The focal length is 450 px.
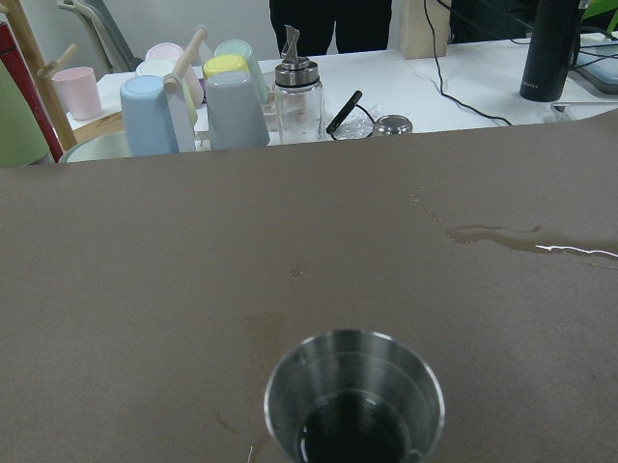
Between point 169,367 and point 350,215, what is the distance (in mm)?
190

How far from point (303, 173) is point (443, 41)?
0.741 m

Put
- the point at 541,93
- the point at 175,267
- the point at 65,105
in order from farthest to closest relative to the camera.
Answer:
the point at 65,105, the point at 541,93, the point at 175,267

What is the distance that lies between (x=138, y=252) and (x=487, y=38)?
1.120 metres

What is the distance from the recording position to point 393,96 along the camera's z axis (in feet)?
2.837

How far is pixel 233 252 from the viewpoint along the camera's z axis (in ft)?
1.167

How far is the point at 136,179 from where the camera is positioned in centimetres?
45.9

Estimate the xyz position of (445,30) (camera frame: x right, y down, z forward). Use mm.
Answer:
(301, -452, 993)

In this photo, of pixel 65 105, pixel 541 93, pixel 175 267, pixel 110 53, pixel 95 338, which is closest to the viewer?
pixel 95 338

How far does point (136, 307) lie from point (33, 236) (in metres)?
0.150

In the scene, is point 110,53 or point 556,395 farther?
point 110,53

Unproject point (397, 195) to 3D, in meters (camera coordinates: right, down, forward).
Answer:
(0.079, -0.035, 0.405)

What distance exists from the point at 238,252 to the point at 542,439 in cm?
23.4

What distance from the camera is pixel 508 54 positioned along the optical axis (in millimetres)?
1011

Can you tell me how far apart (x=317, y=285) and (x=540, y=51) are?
677 mm

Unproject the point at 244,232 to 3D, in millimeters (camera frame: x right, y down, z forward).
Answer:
(-54, -1, 375)

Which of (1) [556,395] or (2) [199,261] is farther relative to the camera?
(2) [199,261]

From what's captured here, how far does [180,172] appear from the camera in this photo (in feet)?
1.527

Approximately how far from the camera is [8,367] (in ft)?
0.917

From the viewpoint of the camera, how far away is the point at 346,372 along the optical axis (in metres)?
0.145

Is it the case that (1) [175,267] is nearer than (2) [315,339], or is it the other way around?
(2) [315,339]

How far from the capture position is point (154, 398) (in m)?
0.256

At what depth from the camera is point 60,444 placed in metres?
0.237
